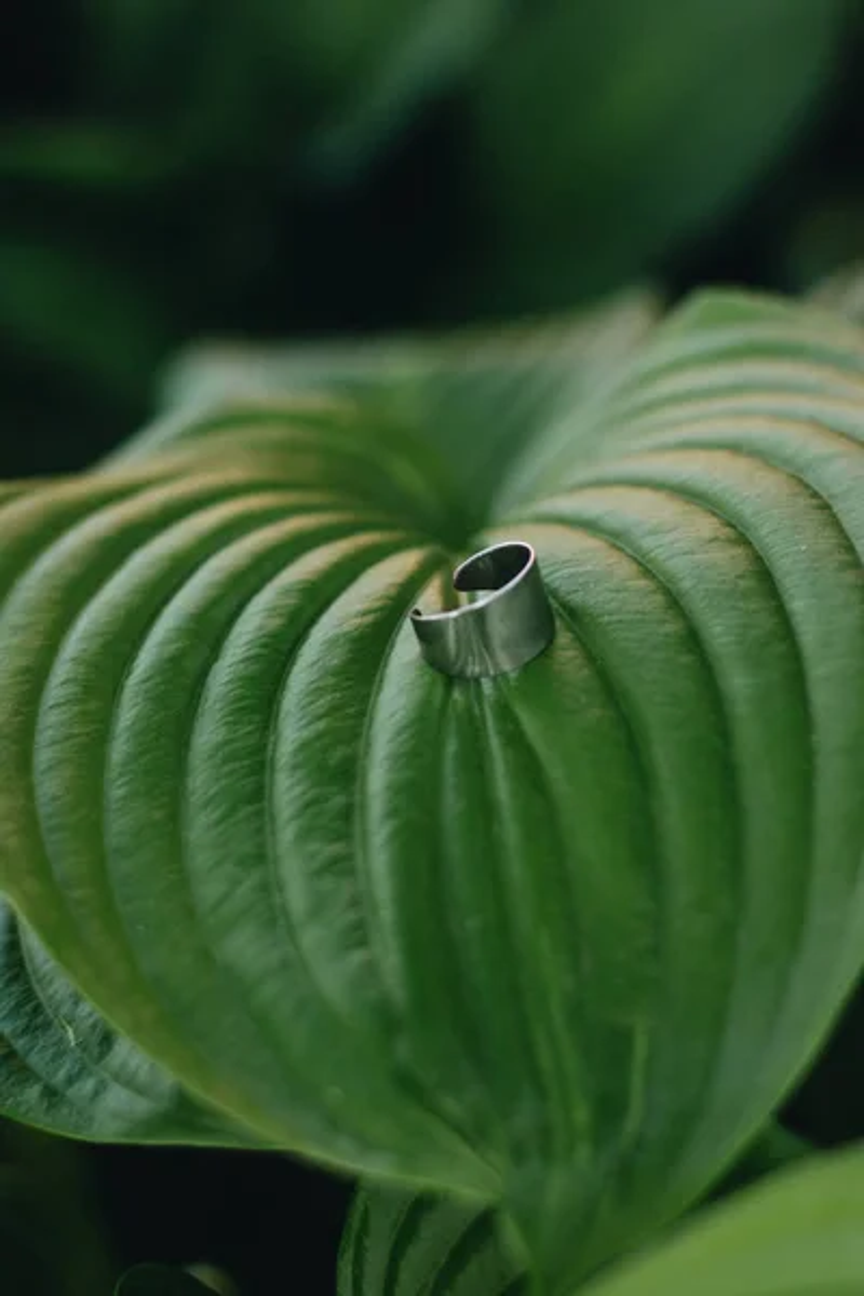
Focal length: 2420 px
- In the real world, how wide is the metal ring at (491, 616)?
- 0.8 in.
